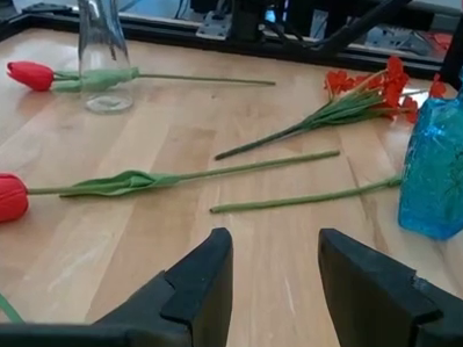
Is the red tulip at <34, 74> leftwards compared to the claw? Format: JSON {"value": true}
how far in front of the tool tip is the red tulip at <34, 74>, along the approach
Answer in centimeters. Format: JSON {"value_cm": 35.1}
